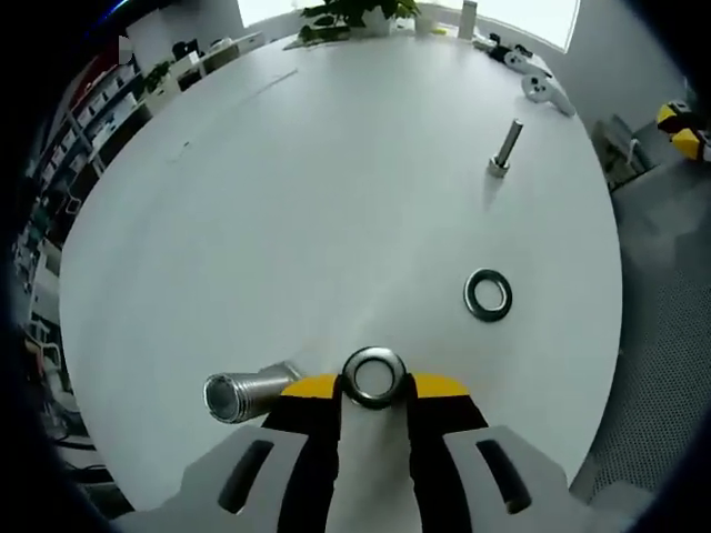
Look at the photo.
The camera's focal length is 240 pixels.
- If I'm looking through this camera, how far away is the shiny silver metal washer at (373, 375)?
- approx. 5in
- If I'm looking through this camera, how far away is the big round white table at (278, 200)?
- approx. 7in
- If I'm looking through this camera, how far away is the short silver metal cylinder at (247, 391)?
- approx. 3in
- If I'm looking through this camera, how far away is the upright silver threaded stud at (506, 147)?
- approx. 6in
